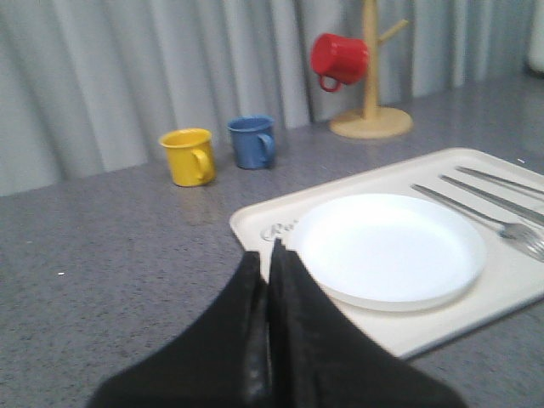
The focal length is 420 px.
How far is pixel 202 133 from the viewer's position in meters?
0.65

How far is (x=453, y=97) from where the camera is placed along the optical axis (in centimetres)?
89.1

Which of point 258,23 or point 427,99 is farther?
point 427,99

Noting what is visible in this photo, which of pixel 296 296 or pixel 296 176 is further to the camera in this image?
pixel 296 176

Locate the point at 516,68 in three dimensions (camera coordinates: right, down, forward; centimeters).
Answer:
(58.4, -28.0, 100.7)

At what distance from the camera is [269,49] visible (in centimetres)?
77.9

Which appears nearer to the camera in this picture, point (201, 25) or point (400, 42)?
point (201, 25)

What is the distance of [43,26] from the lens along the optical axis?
630mm

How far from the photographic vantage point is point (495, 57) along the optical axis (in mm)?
973

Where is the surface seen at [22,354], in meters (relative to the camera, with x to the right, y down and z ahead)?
(-0.215, 0.145, 0.361)

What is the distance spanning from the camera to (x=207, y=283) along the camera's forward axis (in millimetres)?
419

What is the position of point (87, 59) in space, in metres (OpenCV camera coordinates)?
(-0.290, -0.196, 0.657)

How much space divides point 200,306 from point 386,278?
17.5 centimetres

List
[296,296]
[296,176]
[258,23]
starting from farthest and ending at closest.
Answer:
[258,23]
[296,176]
[296,296]

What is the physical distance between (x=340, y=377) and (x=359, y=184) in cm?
52.8

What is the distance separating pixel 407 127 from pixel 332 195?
278 mm

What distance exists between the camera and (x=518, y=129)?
694 millimetres

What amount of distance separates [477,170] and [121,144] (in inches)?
22.32

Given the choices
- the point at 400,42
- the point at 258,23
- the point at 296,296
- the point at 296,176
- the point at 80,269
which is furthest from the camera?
the point at 400,42

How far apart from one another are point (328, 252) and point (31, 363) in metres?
0.28

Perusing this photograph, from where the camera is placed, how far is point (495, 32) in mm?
947

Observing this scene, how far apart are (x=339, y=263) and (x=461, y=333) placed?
0.412 ft

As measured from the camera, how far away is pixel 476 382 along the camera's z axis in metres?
0.29
